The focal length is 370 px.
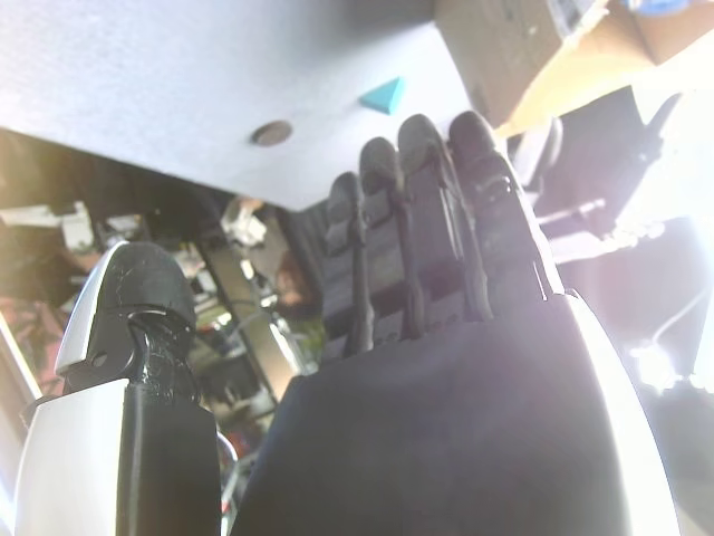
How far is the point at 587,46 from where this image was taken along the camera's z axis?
12.46 inches
